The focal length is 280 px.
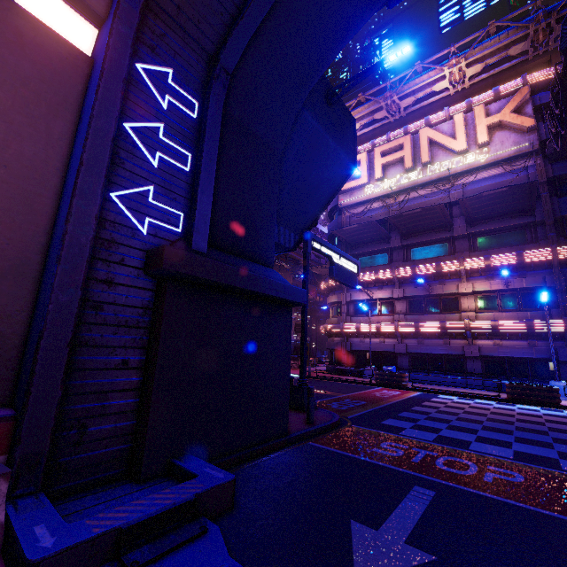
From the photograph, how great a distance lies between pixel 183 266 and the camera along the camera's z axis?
5.26m

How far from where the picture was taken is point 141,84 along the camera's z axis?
5688 millimetres

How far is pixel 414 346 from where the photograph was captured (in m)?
23.2

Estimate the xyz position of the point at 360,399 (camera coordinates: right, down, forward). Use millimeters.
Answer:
(3993, 6025, 14773)

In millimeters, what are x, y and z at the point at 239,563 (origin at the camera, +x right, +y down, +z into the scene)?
(-502, 3209, 3244)

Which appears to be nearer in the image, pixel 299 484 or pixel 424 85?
pixel 299 484

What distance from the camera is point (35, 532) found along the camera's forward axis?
2965mm

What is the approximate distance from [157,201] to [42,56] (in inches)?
114

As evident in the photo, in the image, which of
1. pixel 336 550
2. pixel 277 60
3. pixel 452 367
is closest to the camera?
pixel 336 550

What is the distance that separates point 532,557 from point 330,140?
1238cm

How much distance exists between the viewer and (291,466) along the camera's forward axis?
5.98m

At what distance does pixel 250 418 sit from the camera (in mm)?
6496

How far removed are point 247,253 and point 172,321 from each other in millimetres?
2979

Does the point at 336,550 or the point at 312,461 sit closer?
the point at 336,550

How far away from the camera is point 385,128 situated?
30719 mm

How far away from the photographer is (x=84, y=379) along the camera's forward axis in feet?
14.5

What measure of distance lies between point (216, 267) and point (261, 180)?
3795mm

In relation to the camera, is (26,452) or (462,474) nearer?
(26,452)

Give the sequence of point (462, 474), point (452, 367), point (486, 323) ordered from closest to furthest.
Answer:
point (462, 474), point (486, 323), point (452, 367)

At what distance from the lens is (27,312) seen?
4.41 metres

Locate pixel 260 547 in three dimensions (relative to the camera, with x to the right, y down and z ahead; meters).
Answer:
(-0.28, 3.28, 3.53)

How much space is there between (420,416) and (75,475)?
37.2 ft

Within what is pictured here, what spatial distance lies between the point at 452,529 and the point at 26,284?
7.35m
